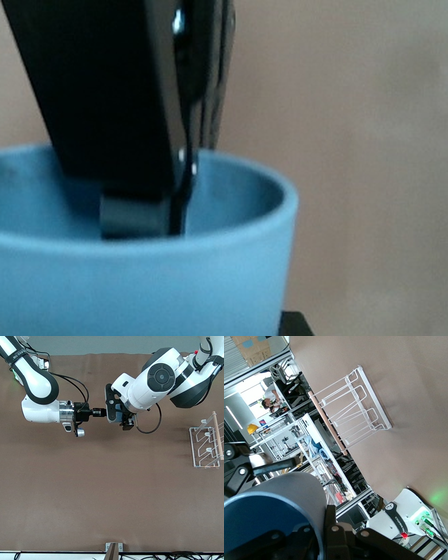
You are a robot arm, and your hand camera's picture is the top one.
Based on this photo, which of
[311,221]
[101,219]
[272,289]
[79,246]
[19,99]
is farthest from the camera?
[311,221]

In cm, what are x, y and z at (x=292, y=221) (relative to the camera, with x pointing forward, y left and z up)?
(10.7, -1.3, -1.0)

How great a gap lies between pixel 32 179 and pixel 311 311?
0.456 metres

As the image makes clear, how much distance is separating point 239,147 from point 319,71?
122 millimetres

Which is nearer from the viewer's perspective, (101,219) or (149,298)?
(149,298)

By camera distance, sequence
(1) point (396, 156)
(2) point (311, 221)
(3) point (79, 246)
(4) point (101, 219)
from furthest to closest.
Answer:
(1) point (396, 156) > (2) point (311, 221) > (4) point (101, 219) > (3) point (79, 246)

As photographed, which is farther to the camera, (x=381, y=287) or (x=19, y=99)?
(x=381, y=287)

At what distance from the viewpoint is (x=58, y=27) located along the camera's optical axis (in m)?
0.083

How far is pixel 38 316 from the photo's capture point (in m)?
0.081

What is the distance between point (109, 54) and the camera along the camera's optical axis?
8.7 cm

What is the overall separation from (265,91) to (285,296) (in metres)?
0.205

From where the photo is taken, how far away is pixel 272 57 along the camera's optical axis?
0.535 meters

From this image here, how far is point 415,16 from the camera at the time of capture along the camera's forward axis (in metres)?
0.609

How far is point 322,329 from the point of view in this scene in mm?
545

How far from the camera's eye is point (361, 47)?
1.897 feet

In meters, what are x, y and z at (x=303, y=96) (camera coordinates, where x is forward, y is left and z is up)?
(0.547, -0.080, 0.074)

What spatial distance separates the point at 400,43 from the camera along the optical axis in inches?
23.57

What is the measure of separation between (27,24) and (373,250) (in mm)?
536

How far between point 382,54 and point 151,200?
1.713ft

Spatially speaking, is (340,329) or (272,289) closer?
(272,289)

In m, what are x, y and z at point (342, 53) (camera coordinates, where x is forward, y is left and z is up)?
(0.568, -0.124, 0.122)

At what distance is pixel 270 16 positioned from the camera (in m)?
0.535

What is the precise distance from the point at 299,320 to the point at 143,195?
0.062 metres
